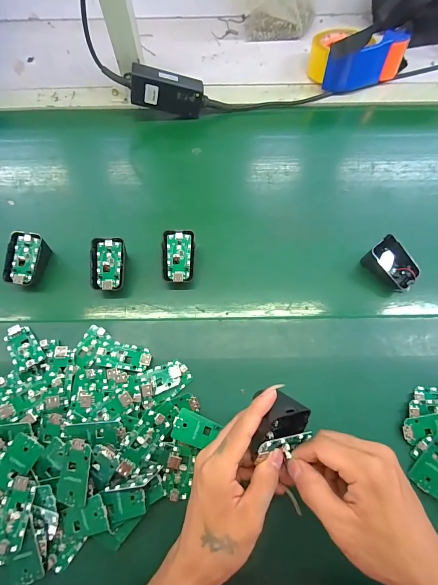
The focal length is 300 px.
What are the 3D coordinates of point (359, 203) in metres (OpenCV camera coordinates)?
(0.227, -0.144, 0.477)

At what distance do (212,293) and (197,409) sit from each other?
25.5 centimetres

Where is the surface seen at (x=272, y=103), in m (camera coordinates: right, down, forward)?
(0.095, -0.336, 0.531)

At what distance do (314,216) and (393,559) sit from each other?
446 millimetres

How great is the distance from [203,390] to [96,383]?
0.410 ft

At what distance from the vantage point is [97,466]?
30.0 cm

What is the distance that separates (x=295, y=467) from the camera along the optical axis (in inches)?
9.84

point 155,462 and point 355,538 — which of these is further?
point 155,462

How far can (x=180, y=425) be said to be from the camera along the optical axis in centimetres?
32.3

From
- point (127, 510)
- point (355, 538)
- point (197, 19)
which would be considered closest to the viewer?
point (355, 538)

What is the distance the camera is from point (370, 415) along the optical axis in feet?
1.130

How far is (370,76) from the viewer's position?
533mm

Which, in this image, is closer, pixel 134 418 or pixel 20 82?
pixel 134 418

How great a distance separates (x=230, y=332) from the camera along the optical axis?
370 mm

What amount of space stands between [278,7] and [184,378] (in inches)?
27.56

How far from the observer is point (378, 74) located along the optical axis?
1.737ft

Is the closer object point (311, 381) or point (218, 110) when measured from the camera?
point (311, 381)

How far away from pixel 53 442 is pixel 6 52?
30.15 inches

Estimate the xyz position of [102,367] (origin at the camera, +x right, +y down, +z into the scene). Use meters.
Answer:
(-0.137, 0.089, 0.348)

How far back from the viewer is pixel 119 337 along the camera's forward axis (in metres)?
0.366

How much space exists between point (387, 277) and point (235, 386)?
0.243 m

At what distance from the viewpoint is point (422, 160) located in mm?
487

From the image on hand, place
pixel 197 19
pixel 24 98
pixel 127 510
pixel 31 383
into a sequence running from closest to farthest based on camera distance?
pixel 127 510
pixel 31 383
pixel 24 98
pixel 197 19
